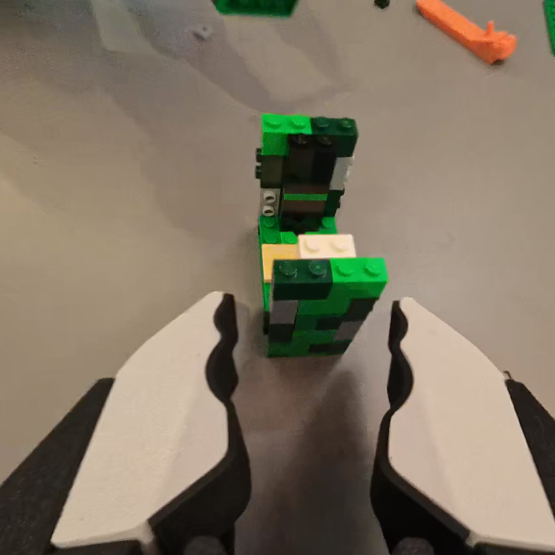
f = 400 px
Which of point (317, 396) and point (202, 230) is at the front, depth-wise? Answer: point (317, 396)
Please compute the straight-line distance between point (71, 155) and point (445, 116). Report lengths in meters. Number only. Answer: 0.198
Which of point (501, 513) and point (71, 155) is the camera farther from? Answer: point (71, 155)
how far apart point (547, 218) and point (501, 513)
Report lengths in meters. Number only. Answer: 0.197
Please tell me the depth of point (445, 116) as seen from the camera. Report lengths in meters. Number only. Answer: 0.240
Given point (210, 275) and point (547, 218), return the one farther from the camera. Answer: point (547, 218)
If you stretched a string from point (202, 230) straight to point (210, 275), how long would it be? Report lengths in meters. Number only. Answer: 0.023
